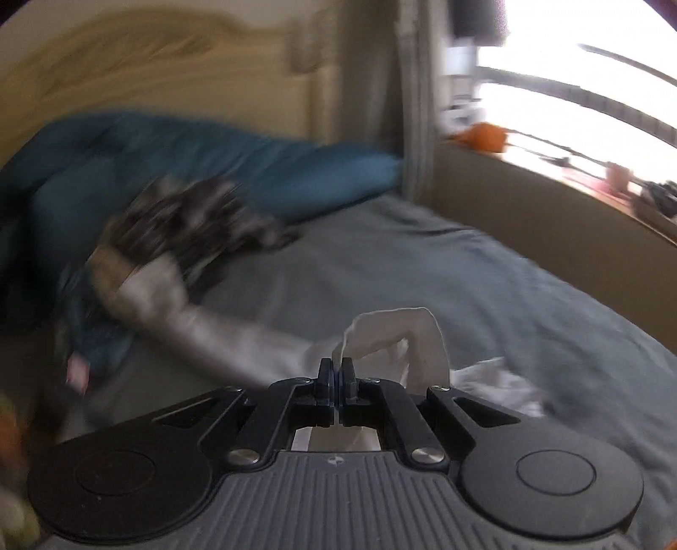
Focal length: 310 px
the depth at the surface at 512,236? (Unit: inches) Close to 52.3 inches.
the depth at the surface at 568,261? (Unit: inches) Close to 44.1 inches.
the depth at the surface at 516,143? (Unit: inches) Close to 60.8 inches.
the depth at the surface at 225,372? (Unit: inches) Close to 17.3 inches.
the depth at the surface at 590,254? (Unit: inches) Close to 40.6 inches.
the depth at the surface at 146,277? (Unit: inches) Close to 20.4 inches.
